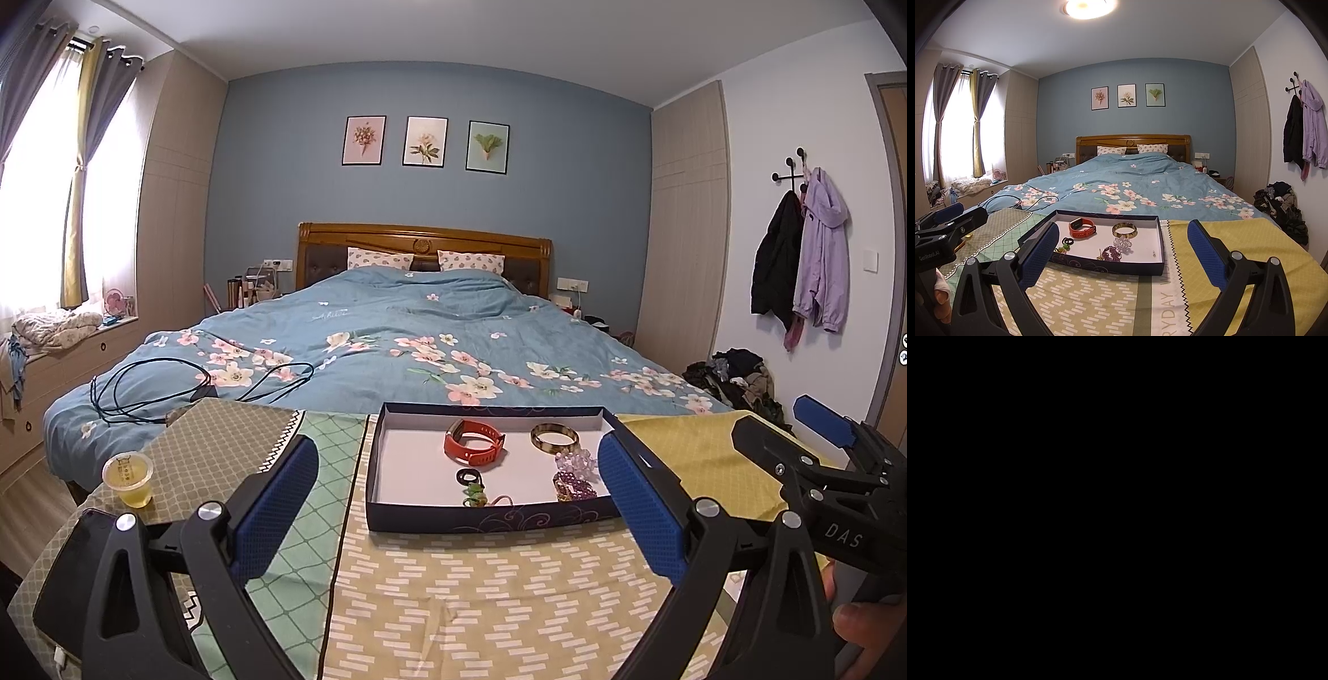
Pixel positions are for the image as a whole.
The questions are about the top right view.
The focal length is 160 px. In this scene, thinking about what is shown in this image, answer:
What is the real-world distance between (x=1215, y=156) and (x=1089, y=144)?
6.794ft

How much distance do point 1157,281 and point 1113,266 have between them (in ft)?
0.267

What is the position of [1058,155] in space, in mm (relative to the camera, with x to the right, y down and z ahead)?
(-1180, -431, 2742)

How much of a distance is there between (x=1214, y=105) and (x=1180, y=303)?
275.6cm

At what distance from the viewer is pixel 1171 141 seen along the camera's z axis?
225.5 cm

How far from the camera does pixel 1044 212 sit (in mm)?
637

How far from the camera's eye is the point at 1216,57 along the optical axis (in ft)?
5.502

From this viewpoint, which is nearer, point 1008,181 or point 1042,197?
point 1042,197

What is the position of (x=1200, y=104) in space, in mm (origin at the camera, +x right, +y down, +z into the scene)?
(1261, -1201, 2122)

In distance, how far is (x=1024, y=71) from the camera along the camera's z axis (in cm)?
198.3

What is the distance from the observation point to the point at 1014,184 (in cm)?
224.8

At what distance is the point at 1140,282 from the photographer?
224 mm

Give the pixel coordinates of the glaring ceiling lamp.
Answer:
(1087, 7)

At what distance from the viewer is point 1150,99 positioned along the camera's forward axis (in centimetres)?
226.2

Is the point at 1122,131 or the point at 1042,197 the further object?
the point at 1122,131

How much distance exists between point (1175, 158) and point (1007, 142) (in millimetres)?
2672

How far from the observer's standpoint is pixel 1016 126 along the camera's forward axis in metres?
2.193

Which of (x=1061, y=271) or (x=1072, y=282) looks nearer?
(x=1072, y=282)
